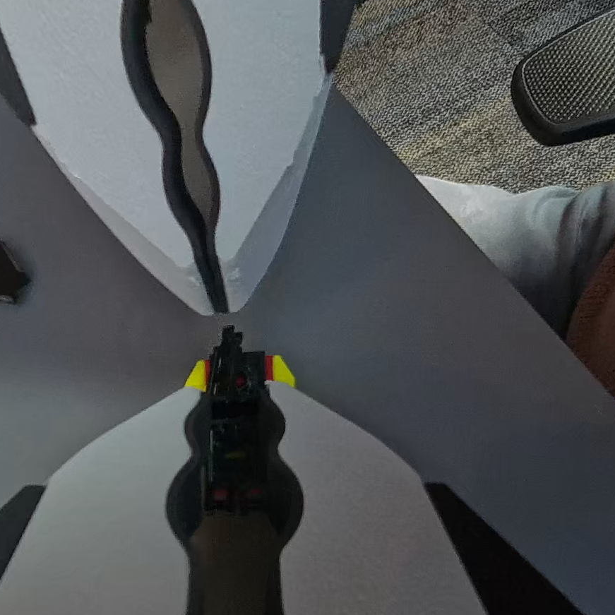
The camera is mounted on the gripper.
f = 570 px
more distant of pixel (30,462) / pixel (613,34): Pixel (613,34).
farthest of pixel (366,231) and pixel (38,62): Pixel (366,231).
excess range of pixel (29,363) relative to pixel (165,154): 4.9 centimeters.
